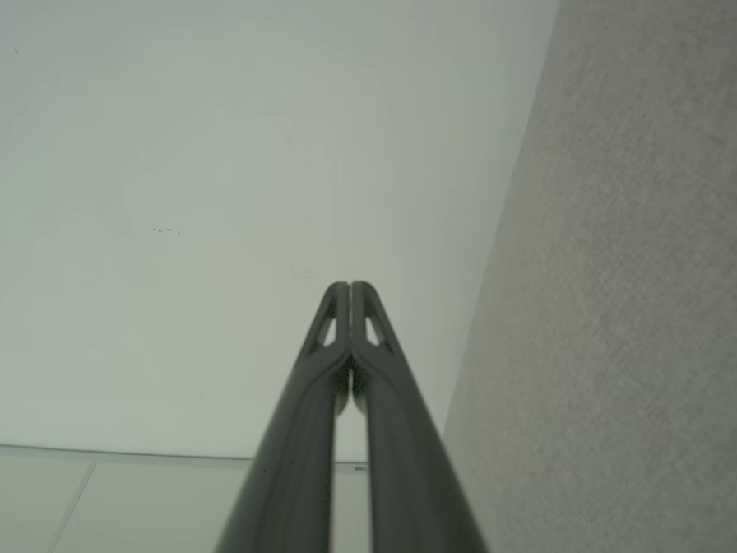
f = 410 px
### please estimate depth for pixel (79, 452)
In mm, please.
Somewhere near 860 millimeters.

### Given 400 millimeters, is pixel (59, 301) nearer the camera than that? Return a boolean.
False

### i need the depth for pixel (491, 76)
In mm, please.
Approximately 515 millimeters.

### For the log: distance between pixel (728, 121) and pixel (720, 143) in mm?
Approximately 8 millimeters.

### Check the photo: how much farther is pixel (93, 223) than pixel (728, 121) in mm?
Roughly 477 millimeters.

